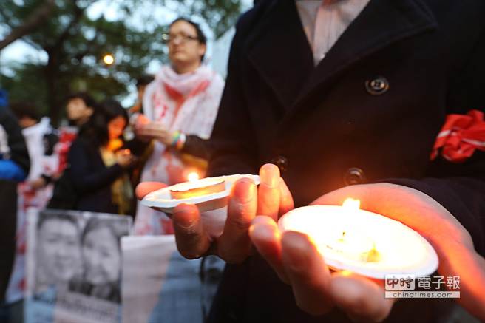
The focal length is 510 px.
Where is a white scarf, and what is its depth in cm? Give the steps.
Pixel: (180, 116)
Edge pixels: (139, 233), (201, 66)
Apparent size = sqrt((201 - 139)^2 + (233 - 66)^2) = 178 px
Real size ≈ 67.3 cm
Depth = focal length * real size / apparent size = 510 * 67.3 / 178 = 192.8 cm
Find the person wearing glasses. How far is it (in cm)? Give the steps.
Pixel: (178, 117)
Edge pixels: (154, 232), (196, 24)
Apparent size = sqrt((196 - 154)^2 + (232 - 24)^2) = 212 px
Real size ≈ 80.1 cm
Depth = focal length * real size / apparent size = 510 * 80.1 / 212 = 192.7 cm
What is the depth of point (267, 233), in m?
0.795
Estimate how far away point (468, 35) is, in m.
1.043
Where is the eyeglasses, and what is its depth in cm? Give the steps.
Pixel: (179, 38)
Edge pixels: (162, 38), (198, 38)
Apparent size = 198 - 162 = 36 px
Real size ≈ 13.9 cm
Depth = focal length * real size / apparent size = 510 * 13.9 / 36 = 196.9 cm
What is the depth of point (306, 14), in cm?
117.1
